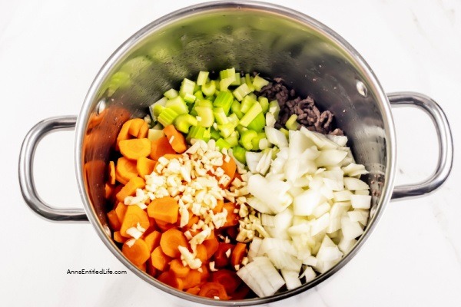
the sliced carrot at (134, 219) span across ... 27 mm
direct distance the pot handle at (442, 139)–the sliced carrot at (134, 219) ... 256 mm
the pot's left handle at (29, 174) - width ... 76 mm
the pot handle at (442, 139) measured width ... 75 mm
